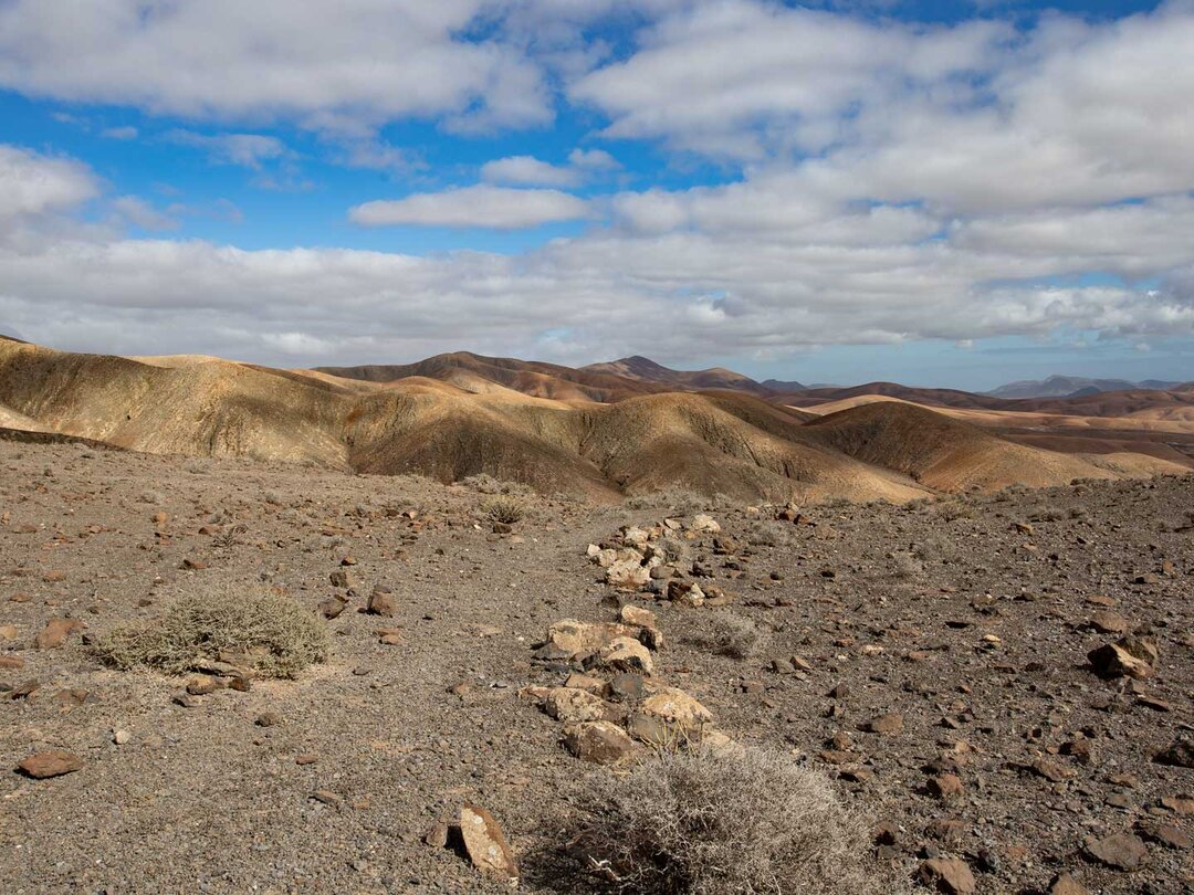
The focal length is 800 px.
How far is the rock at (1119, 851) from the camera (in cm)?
448.8
